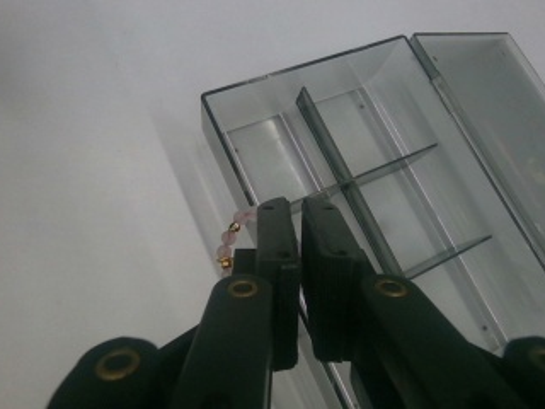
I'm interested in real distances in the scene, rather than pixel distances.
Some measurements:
Query: How far would I have to move to get from the point at <101, 183> to the point at <443, 283> in a straight line?
Result: 7.9 inches
Query: Does the point at <332, 48> appear closer to the camera than the point at <344, 355> in this picture? (Y/N)
Result: N
Query: Say the depth of the point at <101, 183>.
Result: 7.8 inches
Query: Distance of the point at <332, 48> relative to the point at <441, 193>?
Result: 4.8 inches
Query: The point at <441, 193> is how far from the camera?
Result: 9.0 inches
Query: camera to the point at <443, 283> distance pls
Result: 8.6 inches
